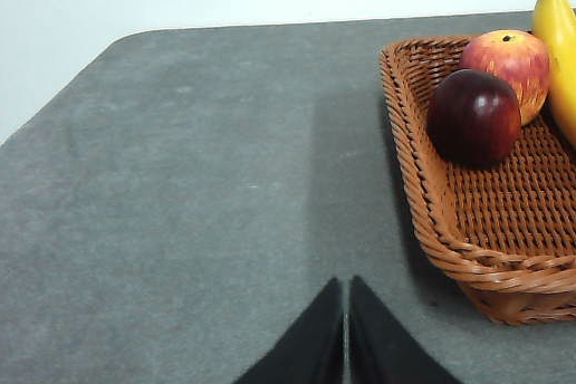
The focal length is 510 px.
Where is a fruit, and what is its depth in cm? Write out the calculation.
Pixel: (512, 55)
Endpoints: (480, 36), (546, 96)
Size in the image = √((546 − 480)² + (96 − 36)²) = 89 px
Physical size ≈ 6.8 cm
Depth = focal length × physical size / size in the image = 510 × 6.8 / 89 = 39.0 cm
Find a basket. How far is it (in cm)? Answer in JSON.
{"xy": [543, 241], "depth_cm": 29.4}
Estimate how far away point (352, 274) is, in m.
0.291
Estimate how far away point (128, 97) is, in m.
0.517
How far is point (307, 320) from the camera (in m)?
0.099
